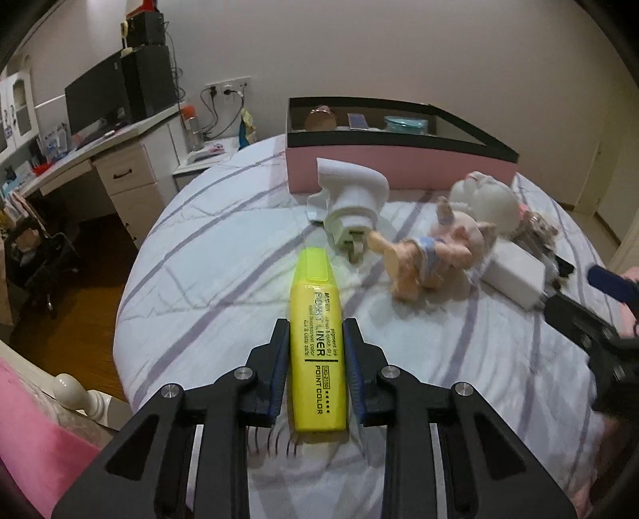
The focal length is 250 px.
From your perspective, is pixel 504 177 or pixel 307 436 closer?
pixel 307 436

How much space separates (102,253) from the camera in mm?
1246

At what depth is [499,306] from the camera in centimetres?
12.9

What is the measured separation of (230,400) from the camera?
0.06 m

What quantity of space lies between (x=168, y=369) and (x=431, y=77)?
162.0 centimetres

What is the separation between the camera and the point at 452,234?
0.13 meters

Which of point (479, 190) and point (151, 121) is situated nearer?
point (479, 190)

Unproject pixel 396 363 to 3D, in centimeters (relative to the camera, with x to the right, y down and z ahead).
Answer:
(4.1, 5.0, 11.1)

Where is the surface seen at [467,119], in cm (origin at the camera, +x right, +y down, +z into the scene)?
(99.6, -93.7, 116.8)

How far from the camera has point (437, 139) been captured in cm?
19.5

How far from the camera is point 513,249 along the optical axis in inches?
5.52

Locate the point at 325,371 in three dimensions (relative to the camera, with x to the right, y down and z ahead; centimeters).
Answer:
(0.5, 4.6, 9.8)

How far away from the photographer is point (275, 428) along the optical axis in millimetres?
90

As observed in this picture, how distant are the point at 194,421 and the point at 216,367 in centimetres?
4.6

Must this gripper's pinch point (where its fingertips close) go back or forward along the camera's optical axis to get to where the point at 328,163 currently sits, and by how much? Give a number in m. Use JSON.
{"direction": "forward", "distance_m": 0.024}

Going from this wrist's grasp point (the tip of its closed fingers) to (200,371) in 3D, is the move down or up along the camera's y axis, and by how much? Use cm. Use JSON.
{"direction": "down", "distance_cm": 2.0}

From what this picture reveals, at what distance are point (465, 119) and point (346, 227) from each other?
167.0 cm

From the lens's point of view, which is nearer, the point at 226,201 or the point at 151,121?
the point at 226,201

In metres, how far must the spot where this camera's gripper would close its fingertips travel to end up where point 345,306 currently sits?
0.02

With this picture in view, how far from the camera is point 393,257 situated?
12.5 centimetres

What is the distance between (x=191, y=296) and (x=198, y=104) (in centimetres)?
138.4

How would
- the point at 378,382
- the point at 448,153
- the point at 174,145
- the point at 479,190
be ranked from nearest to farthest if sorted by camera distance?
the point at 378,382 → the point at 479,190 → the point at 448,153 → the point at 174,145

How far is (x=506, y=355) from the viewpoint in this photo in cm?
10.4

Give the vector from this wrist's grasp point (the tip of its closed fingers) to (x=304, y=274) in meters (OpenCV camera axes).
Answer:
(-0.005, -0.029, 0.001)

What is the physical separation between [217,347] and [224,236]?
0.299 ft

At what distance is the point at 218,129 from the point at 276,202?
128.3cm

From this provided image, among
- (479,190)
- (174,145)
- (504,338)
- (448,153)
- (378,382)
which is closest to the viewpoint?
(378,382)
